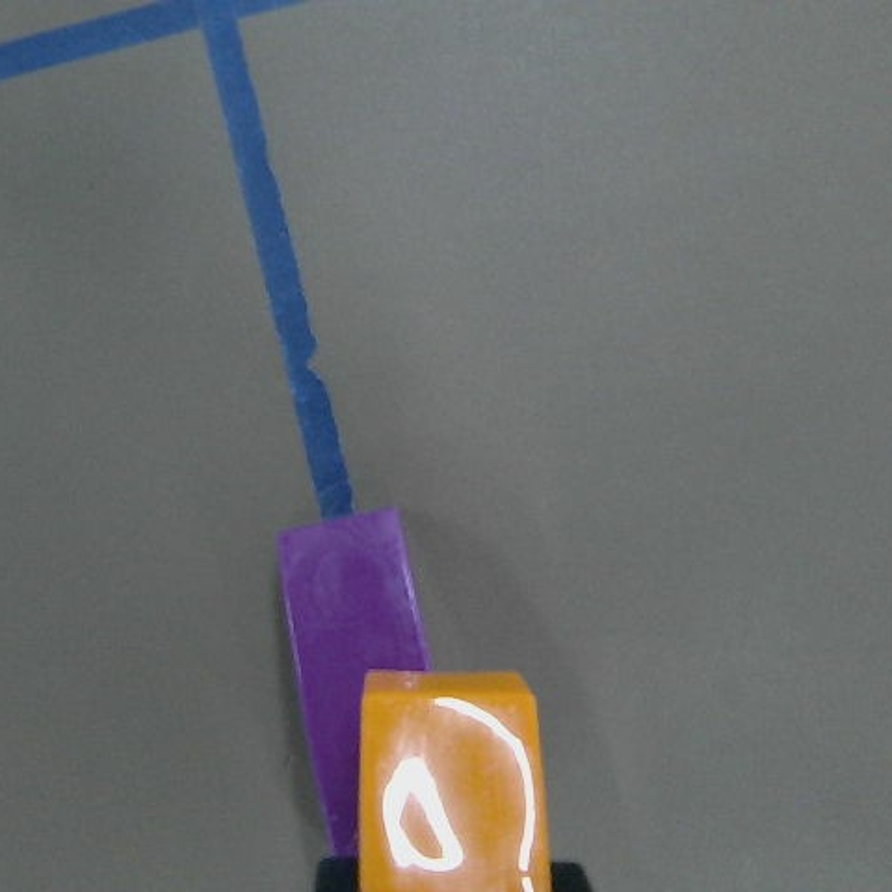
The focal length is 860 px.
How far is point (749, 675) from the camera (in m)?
0.23
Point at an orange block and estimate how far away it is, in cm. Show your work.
Position in the image: (450, 772)
Edges: (361, 781), (543, 781)
Size in the image = 543 - 361 = 182 px
True size ~ 3.2 cm
Distance from the camera = focal length * true size / size in the image = 860 * 3.2 / 182 = 15.1 cm
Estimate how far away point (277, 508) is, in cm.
23.3
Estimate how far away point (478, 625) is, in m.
0.23
